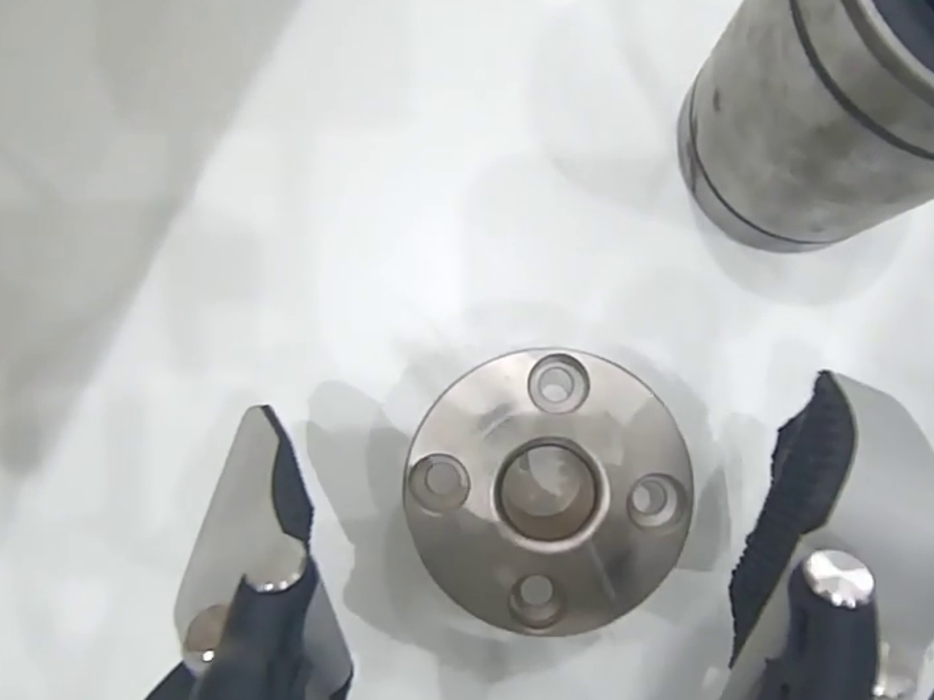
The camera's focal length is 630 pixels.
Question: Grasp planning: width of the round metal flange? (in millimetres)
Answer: 52 millimetres.

